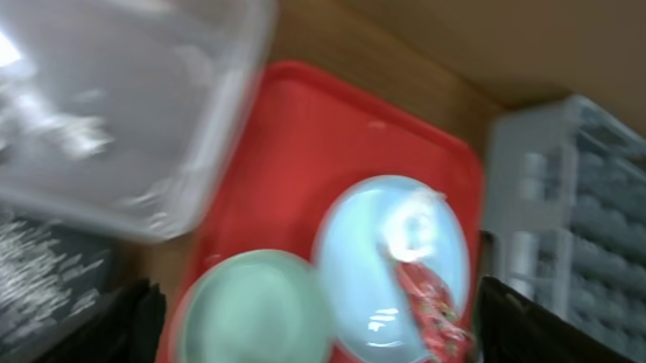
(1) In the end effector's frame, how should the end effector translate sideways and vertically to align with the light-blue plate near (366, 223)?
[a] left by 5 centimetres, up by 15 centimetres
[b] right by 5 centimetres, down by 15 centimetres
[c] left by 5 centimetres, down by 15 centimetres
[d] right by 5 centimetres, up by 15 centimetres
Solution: b
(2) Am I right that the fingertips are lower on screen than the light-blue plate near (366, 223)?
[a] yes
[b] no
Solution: a
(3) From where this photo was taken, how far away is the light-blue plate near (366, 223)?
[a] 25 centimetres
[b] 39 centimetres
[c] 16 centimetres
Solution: b
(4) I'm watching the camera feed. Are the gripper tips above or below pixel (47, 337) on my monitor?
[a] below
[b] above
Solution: b
